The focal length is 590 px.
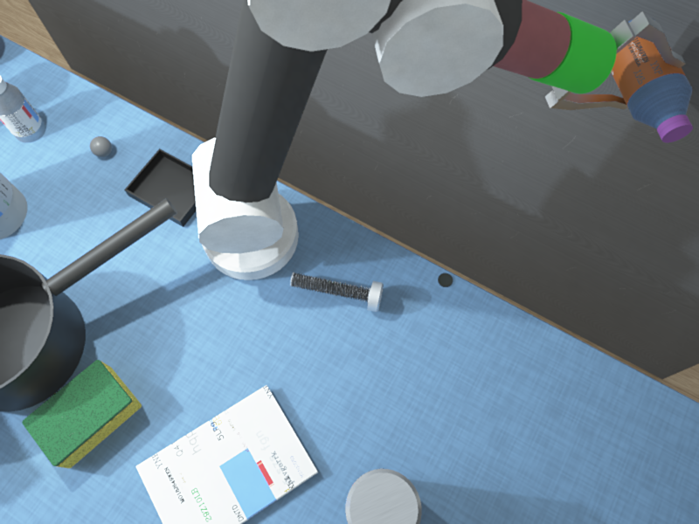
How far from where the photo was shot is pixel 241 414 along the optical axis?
0.700m

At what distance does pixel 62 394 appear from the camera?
68.2 cm

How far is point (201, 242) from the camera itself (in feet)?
2.223

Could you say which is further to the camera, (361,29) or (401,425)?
(401,425)

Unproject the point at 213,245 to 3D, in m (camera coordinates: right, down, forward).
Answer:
(-0.159, -0.019, 0.691)

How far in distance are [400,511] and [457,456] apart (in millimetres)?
147

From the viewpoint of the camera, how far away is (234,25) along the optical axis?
114.2 cm

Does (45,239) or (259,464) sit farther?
(45,239)

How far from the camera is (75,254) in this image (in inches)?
31.30

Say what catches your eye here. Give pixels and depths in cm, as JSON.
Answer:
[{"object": "bolt", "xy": [340, 289], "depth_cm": 74.8}, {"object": "sponge", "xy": [81, 415], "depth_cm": 67.2}, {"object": "ball", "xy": [100, 147], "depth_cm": 83.2}, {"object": "tray", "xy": [166, 183], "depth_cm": 83.5}]

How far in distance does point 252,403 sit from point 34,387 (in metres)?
0.249

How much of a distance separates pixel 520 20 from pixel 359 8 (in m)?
0.154

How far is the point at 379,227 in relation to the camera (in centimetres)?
154.7

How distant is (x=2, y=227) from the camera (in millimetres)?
787

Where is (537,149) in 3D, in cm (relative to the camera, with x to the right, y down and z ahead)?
(31.1, -18.6, 97.4)

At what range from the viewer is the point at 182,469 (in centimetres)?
67.6

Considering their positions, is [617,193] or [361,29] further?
[617,193]

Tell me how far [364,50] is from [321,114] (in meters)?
0.261
